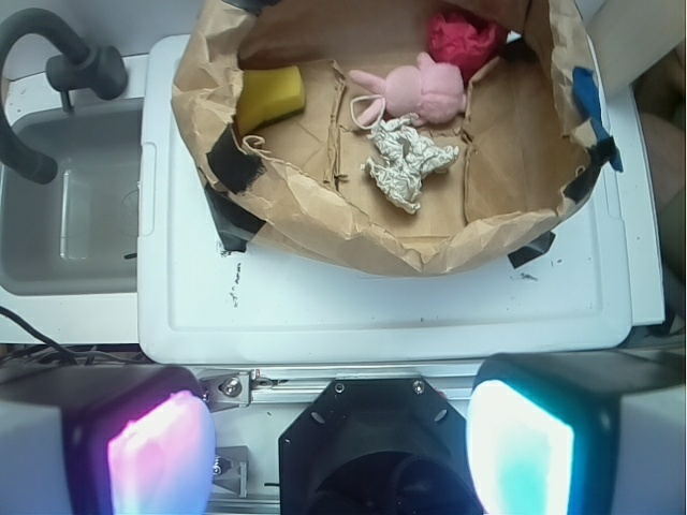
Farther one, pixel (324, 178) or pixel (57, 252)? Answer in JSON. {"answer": "pixel (57, 252)"}
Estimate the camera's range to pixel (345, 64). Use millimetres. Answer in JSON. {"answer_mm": 299}
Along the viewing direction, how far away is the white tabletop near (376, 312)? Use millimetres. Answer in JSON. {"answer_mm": 283}
